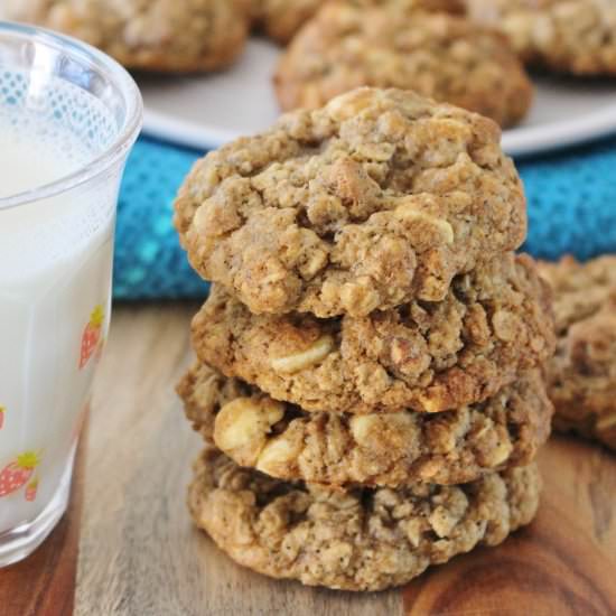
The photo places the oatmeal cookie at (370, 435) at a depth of 377 mm.
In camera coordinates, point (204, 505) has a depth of 408 mm.
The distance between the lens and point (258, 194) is 381 mm.
